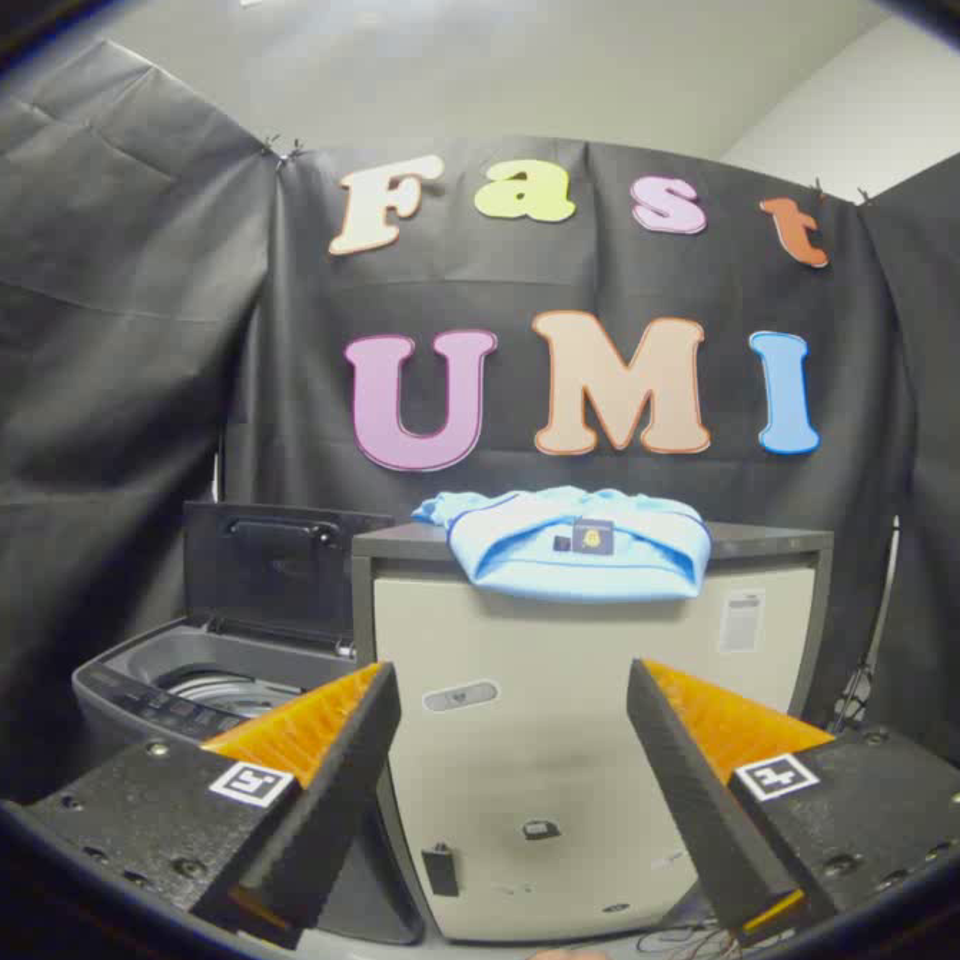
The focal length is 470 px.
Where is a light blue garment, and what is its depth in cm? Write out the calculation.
Position in the image: (504, 527)
Opposite edges: (449, 544), (710, 544)
Apparent size = 710 - 449 = 261 px
True size ≈ 16.6 cm
Depth = focal length * true size / apparent size = 470 * 16.6 / 261 = 29.9 cm
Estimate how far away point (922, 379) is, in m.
0.836
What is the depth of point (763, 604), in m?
0.310
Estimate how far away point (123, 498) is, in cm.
54.8
